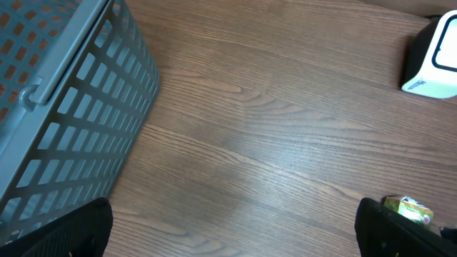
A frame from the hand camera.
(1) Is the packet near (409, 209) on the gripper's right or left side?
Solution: Right
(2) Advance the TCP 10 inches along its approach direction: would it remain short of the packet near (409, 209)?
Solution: No
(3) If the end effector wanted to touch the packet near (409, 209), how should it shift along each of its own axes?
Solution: 11.9 inches right, 8.6 inches down, 8.5 inches forward
